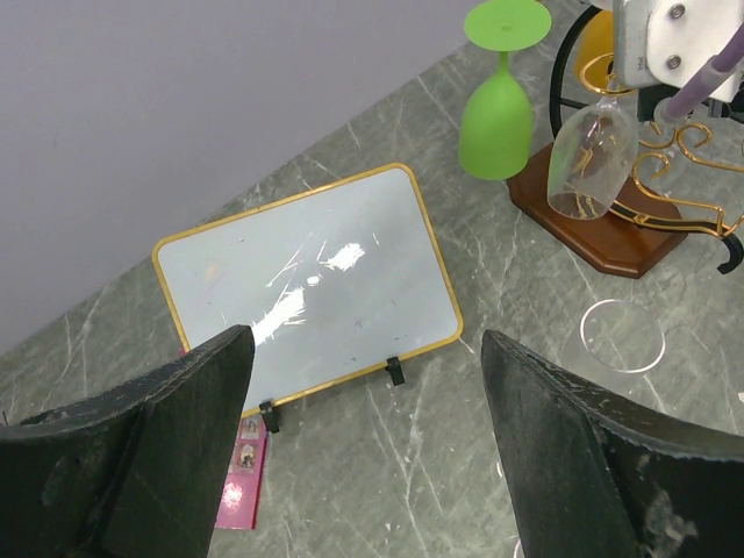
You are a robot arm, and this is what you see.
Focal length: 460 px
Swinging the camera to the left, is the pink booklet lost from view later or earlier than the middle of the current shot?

later

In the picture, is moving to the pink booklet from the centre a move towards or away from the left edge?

towards

